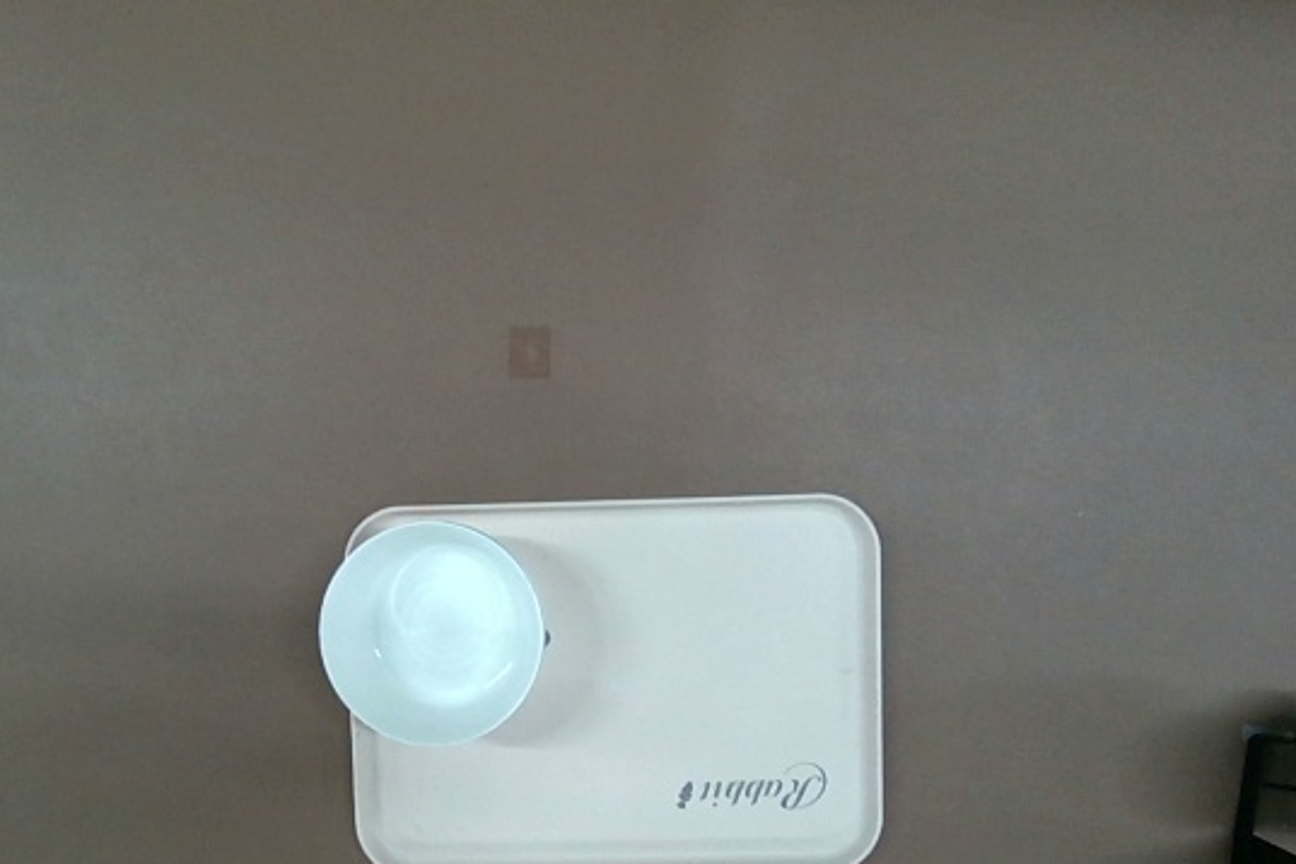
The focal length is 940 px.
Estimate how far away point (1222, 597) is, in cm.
52.8
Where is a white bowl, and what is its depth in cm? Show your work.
Location: (430, 611)
Edge pixels: (319, 633), (544, 633)
Size in pixels = 544 - 319 = 225 px
Physical size ≈ 11.8 cm
Depth = focal length × physical size / size in pixels = 940 × 11.8 / 225 = 49.3 cm
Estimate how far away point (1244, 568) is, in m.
0.53
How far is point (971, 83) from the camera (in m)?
0.52
